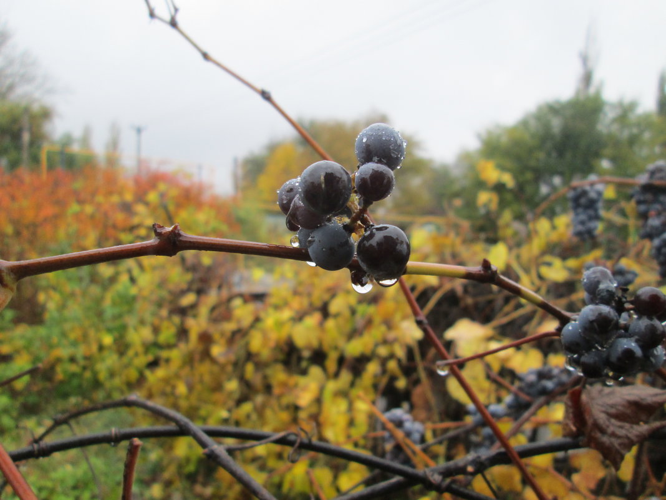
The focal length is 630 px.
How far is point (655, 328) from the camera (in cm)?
21.3
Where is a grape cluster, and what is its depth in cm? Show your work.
Pixel: (344, 207)
Edges: (355, 288), (364, 128)
Size in the image = √((364 − 355)² + (288 − 128)²) = 160 px
Real size ≈ 4.3 cm
Distance from the camera = focal length × real size / size in the image = 630 × 4.3 / 160 = 16.9 cm
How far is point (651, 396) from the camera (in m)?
0.27
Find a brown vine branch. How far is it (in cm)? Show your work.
Pixel: (497, 349)
Edges: (439, 366), (557, 333)
Size in the image = √((557 − 439)² + (366 − 333)²) = 123 px
Real size ≈ 4.4 cm
Distance from the camera = focal length × real size / size in the image = 630 × 4.4 / 123 = 22.5 cm
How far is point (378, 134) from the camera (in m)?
0.18
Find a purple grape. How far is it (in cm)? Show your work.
Pixel: (383, 252)
Edges: (383, 224), (383, 279)
Size in the image = 279 − 224 = 55 px
Real size ≈ 1.4 cm
Distance from the camera = focal length × real size / size in the image = 630 × 1.4 / 55 = 16.0 cm
